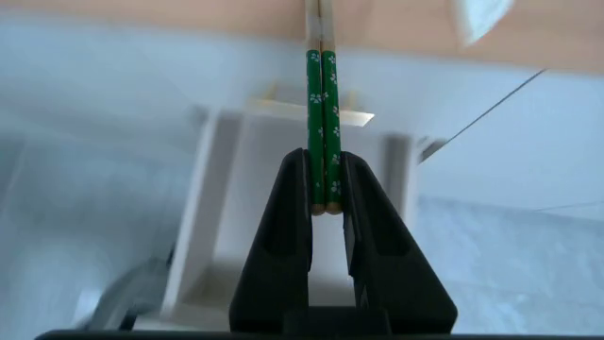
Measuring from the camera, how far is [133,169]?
1047mm

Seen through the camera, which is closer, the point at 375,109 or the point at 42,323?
the point at 375,109

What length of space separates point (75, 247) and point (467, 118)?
3.922ft

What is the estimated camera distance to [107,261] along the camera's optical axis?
100.7 centimetres

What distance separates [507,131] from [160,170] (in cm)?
97.6

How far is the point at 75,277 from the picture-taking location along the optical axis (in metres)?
1.009

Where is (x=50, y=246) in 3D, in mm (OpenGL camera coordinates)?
(-838, -260, -1029)

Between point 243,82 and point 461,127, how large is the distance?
0.989 feet

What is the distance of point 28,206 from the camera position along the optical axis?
1.052 m

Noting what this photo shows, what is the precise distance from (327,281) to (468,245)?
59.2 centimetres

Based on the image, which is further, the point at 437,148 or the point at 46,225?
the point at 46,225

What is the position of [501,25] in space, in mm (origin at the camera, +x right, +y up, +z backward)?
(165, 117, -252)

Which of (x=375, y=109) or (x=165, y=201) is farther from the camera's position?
(x=165, y=201)

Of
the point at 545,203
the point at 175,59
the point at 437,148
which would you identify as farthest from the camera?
the point at 545,203

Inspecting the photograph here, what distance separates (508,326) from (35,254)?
1.524m

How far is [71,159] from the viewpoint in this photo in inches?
42.06

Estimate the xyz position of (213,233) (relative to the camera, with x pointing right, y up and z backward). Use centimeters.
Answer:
(-16.5, -12.4, -58.7)

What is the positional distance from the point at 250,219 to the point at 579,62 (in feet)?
1.742

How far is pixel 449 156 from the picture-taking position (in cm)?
57.4

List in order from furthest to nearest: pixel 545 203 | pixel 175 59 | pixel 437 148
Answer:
pixel 545 203 → pixel 437 148 → pixel 175 59

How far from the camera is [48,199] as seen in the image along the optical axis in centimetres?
105.0

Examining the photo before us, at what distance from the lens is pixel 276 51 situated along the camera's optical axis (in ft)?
0.989

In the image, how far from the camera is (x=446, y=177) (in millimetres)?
730
